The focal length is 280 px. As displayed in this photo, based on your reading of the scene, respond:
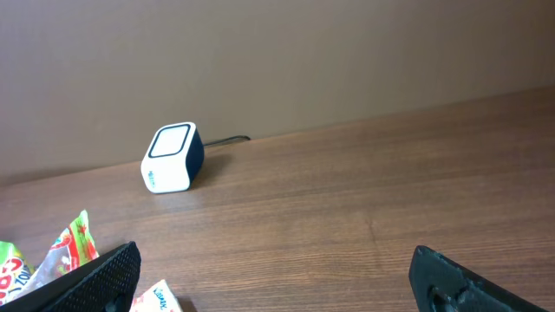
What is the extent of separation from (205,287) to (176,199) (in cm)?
21.1

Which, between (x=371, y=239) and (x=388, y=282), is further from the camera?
(x=371, y=239)

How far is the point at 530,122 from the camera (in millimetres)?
447

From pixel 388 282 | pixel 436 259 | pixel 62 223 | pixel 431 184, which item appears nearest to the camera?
pixel 436 259

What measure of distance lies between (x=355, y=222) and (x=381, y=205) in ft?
0.148

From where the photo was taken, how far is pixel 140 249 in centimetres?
38.8

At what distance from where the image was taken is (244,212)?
1.340ft

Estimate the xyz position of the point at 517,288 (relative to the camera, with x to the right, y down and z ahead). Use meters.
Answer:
(0.204, 0.112, 0.235)

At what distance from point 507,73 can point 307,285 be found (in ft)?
1.852

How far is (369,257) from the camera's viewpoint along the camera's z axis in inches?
11.57

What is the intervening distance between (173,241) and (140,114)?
1.151ft

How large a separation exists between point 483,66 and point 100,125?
0.812 metres

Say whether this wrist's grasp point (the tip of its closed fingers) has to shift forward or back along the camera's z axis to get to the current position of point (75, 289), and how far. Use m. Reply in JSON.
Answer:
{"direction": "back", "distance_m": 0.029}

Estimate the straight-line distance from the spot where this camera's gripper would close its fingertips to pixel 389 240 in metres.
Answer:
0.254

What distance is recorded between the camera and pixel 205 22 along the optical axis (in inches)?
20.58

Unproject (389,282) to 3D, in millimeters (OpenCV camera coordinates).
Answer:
(108, 121, 264)

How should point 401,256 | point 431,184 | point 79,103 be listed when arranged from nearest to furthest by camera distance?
point 401,256 → point 431,184 → point 79,103

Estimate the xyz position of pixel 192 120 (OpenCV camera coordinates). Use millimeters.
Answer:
(-182, -75, 623)

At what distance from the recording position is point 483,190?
1.119 ft

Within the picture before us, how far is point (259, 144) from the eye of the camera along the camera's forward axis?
60.5 cm

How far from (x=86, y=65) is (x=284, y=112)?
1.383ft

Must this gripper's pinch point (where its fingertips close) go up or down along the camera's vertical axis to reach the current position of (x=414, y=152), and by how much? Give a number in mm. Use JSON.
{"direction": "up", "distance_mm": 38}

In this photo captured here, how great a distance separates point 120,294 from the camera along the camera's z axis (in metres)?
0.084

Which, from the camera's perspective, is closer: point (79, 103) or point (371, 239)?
point (371, 239)

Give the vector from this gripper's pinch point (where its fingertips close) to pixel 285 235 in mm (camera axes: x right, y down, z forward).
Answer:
(14, 65, 256)

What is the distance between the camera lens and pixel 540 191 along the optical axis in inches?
12.61

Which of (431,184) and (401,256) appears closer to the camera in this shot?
(401,256)
